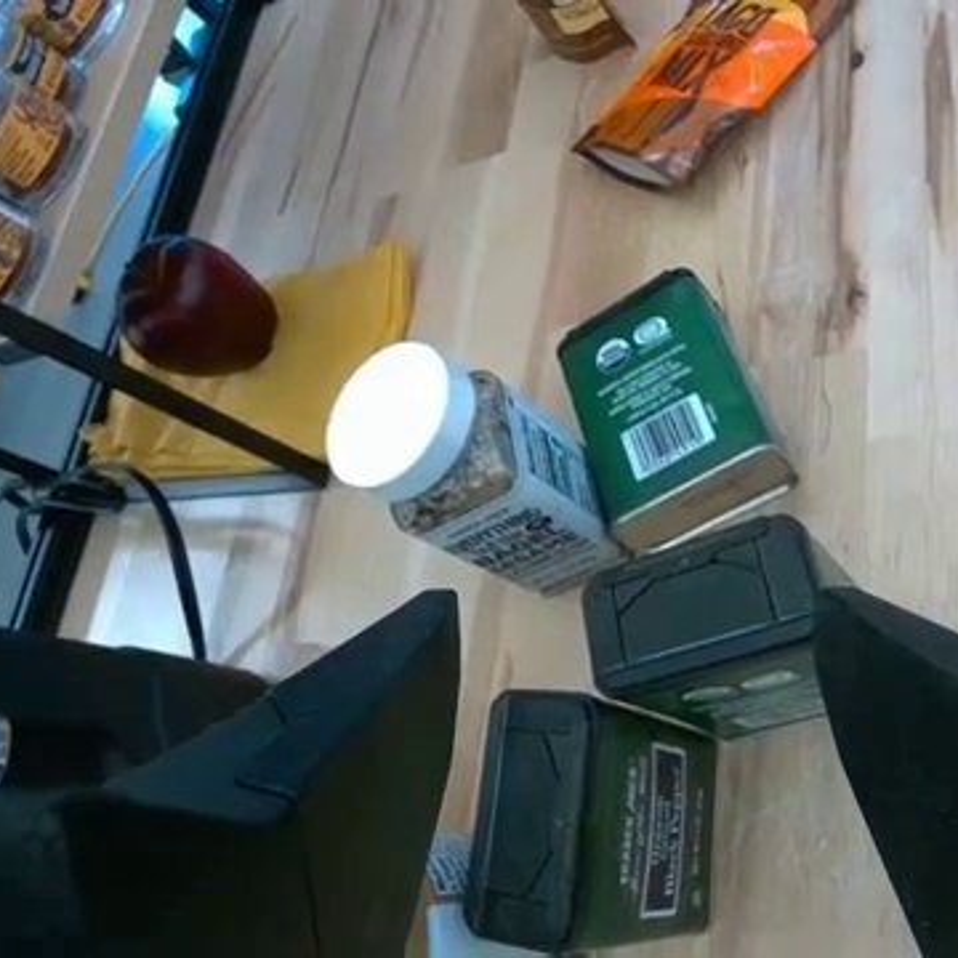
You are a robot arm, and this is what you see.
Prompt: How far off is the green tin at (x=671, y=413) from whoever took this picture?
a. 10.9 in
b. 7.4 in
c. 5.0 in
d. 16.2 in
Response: a

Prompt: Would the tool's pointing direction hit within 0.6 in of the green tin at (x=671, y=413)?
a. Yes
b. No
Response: b

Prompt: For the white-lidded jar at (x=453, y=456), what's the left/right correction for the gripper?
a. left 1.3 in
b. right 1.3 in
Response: a

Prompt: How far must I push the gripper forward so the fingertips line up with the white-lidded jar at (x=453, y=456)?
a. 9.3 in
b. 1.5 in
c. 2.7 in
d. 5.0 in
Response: d

